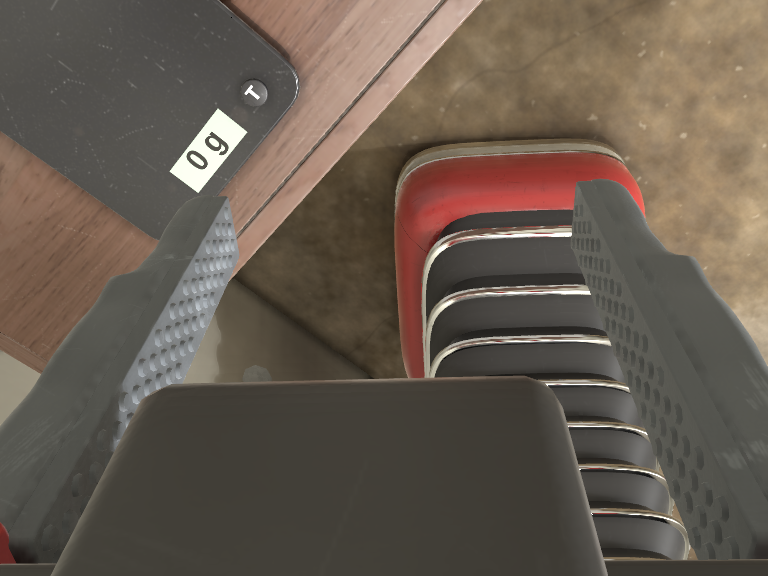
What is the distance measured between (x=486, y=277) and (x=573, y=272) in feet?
0.472

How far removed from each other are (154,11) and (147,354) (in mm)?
378

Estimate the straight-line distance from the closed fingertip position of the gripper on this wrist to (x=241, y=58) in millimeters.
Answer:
319

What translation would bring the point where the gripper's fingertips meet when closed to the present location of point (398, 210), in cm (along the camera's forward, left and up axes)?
(109.7, -2.2, 12.4)

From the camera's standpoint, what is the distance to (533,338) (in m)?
1.100

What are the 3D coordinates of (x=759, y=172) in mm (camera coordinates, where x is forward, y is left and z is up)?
(1374, -739, 227)

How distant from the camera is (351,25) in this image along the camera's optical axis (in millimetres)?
448

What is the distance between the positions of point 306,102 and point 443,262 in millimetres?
729

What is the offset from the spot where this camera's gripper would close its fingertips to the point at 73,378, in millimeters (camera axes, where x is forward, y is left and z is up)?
(-61, 51, -30)

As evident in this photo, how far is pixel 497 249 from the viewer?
1166 mm

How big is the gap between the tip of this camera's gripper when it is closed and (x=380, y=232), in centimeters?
131.2

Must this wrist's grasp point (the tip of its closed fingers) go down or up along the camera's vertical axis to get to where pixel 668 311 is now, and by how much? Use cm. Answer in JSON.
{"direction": "down", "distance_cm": 2.0}

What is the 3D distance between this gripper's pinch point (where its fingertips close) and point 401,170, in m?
1.222

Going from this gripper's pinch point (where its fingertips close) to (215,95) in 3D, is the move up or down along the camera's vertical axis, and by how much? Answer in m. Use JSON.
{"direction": "up", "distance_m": 0.110}

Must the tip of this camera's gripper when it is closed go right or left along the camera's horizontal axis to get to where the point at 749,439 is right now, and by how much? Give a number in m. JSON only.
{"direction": "right", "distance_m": 0.041}

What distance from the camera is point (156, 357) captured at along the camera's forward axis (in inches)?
4.64

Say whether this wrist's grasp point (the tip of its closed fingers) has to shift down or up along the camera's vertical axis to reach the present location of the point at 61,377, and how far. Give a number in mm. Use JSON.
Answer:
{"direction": "down", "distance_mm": 30}

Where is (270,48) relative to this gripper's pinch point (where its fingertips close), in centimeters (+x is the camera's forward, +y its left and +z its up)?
(27.3, 7.6, 13.5)

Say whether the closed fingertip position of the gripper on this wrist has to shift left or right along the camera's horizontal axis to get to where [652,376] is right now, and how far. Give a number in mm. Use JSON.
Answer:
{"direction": "right", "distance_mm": 38}

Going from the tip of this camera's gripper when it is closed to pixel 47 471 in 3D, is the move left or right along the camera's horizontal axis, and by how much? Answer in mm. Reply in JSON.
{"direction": "left", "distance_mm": 48}
